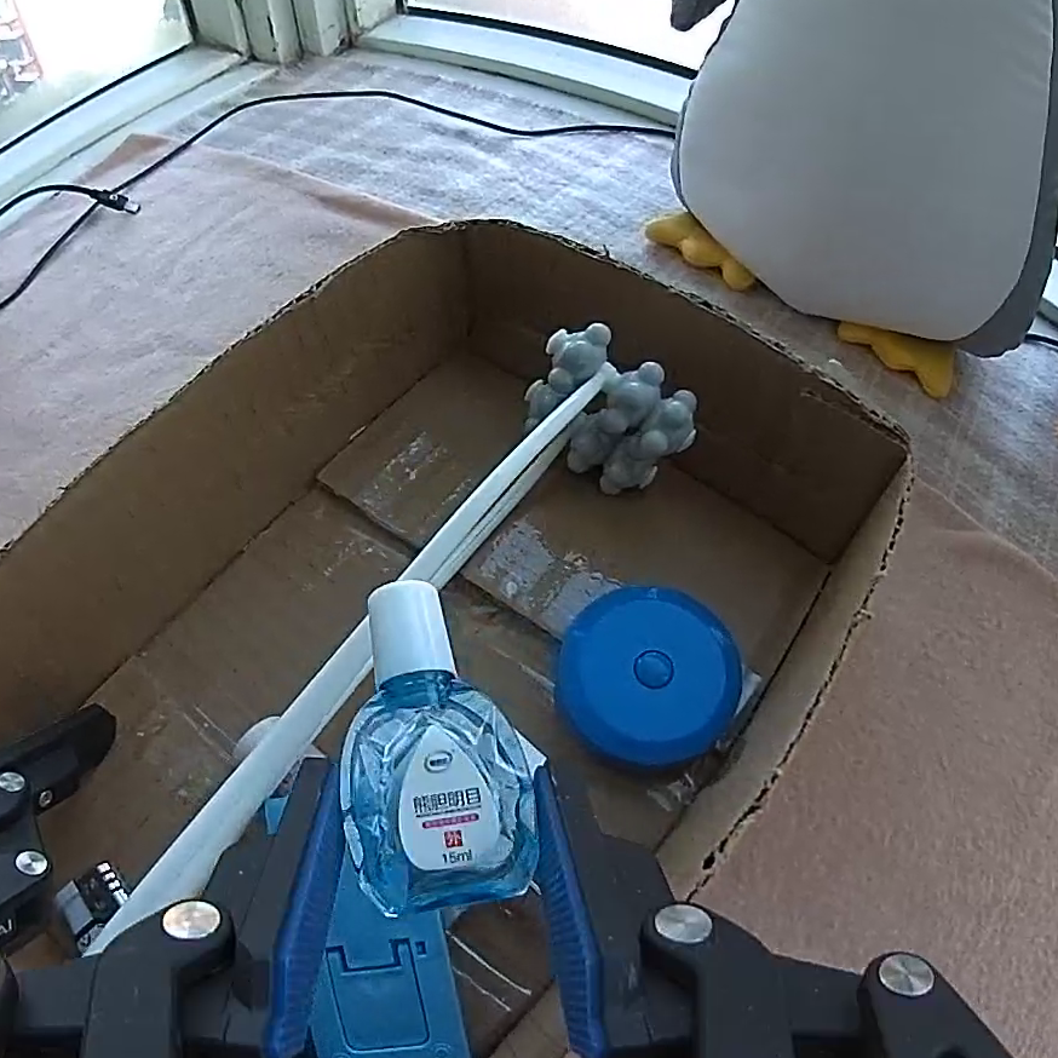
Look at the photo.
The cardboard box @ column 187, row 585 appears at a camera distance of 9 in.
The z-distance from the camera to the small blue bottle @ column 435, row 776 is 4 in.
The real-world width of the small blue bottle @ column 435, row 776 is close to 1 in.
